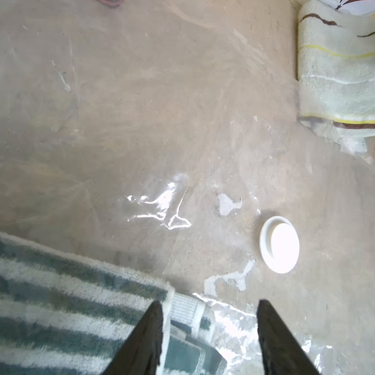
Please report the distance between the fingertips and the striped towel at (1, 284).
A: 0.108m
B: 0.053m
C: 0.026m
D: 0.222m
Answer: A: 0.108m
